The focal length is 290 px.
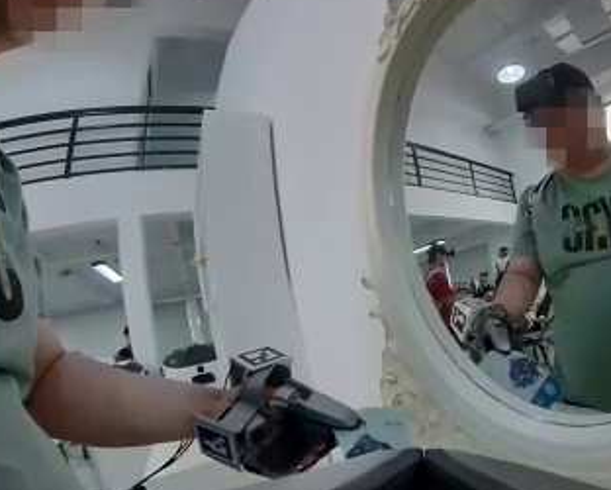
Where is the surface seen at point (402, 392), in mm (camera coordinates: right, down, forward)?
(146, 239, 423)

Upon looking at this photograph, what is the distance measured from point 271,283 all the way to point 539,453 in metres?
0.952

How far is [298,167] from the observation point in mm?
941

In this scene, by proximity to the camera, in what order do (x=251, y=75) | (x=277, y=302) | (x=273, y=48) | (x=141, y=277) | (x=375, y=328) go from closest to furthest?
1. (x=375, y=328)
2. (x=277, y=302)
3. (x=273, y=48)
4. (x=251, y=75)
5. (x=141, y=277)

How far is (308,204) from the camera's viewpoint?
87.3 cm

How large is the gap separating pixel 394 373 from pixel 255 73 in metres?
1.676

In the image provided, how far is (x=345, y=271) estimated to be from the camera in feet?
2.132

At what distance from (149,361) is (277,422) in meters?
2.998

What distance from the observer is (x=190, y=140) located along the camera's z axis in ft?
12.692

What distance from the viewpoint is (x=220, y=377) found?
2.208m

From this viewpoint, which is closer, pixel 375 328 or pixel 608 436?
pixel 608 436

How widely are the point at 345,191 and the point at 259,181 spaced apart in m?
0.606

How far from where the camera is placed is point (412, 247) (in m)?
0.457

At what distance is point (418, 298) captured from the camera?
431 millimetres

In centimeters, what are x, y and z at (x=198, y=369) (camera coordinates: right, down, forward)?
(-84.2, 88.1, 219.1)

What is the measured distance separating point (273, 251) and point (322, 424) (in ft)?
2.716

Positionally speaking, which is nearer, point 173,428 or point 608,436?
point 608,436

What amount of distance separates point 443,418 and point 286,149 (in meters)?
0.954

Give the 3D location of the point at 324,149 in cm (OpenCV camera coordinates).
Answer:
(3.8, -23.2, 74.7)

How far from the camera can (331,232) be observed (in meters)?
0.716

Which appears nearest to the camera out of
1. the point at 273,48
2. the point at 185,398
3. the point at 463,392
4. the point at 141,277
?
the point at 463,392

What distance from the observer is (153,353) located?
111.16 inches

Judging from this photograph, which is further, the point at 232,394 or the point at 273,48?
the point at 273,48
